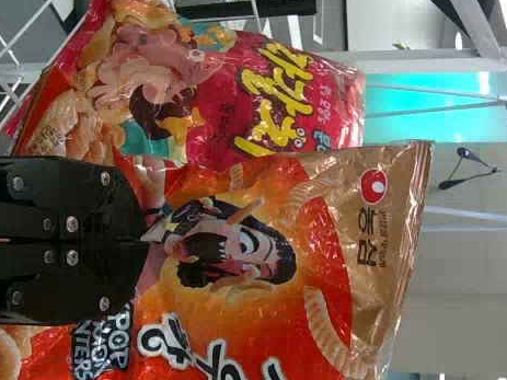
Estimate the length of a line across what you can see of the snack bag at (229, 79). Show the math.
Real size ≈ 23.3 cm
Edge pixels: (55, 64), (363, 91)
Size in pixels = √((363 - 55)² + (91 - 64)²) = 309 px
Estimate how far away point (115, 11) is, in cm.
29.3
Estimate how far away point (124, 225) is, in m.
0.16
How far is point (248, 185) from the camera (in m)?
0.18
